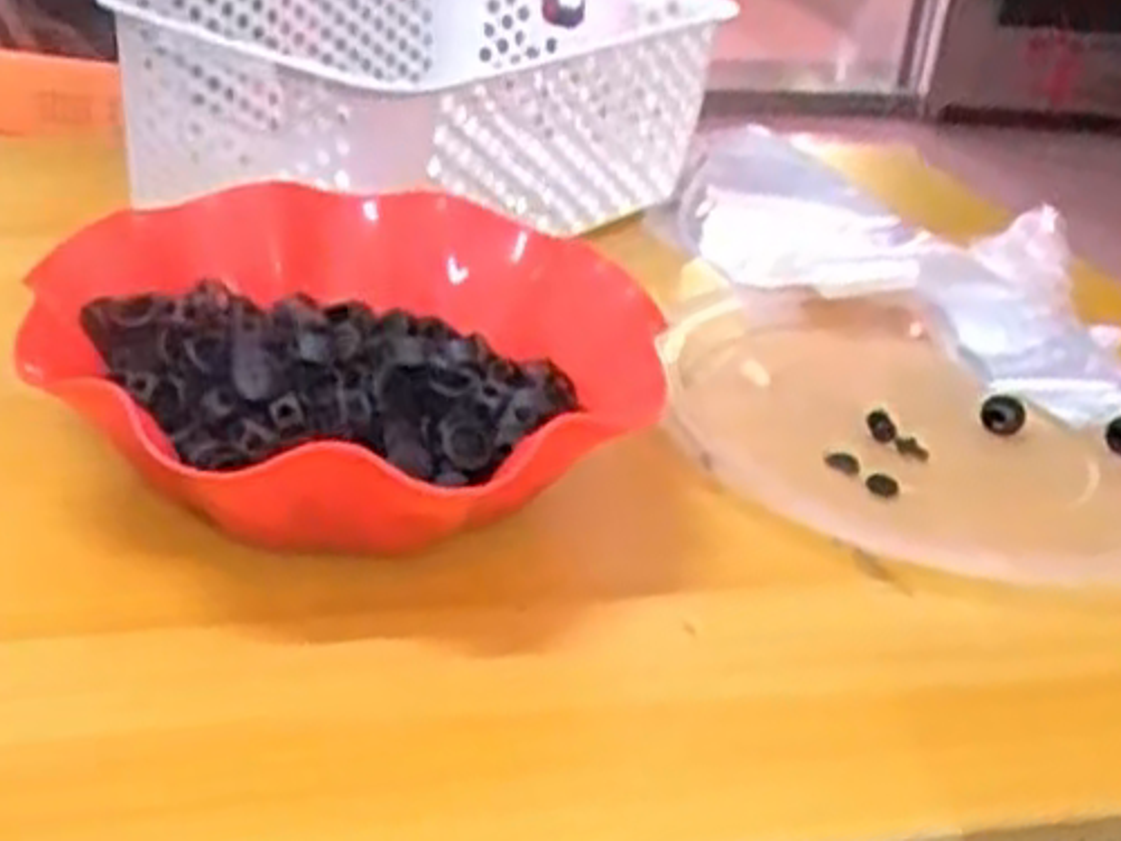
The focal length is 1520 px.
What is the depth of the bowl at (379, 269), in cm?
58.3
